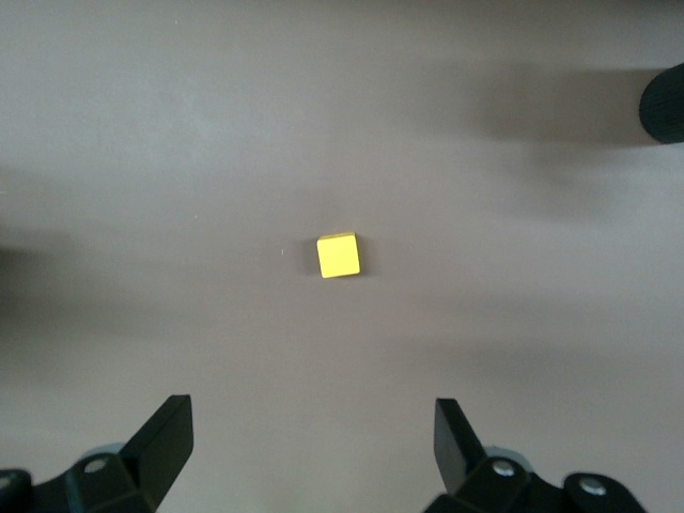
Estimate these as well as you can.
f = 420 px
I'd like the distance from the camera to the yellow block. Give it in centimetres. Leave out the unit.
52.5
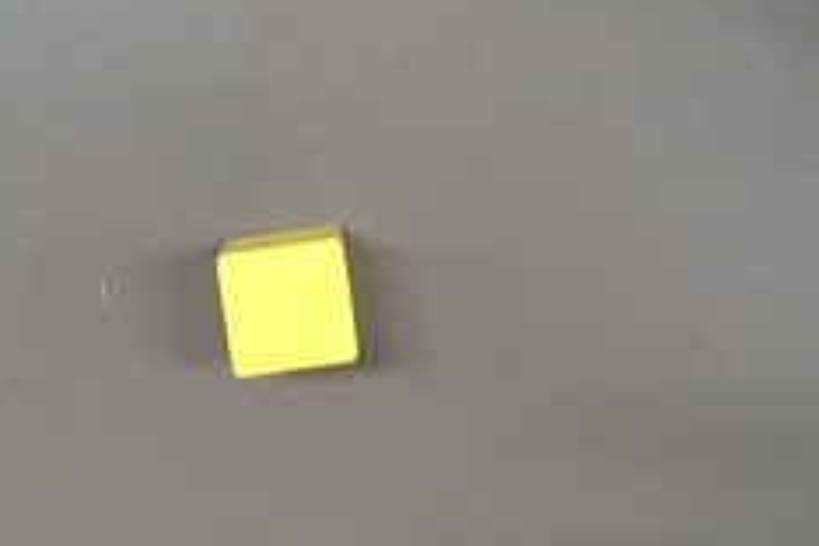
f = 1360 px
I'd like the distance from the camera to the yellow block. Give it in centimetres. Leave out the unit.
52.2
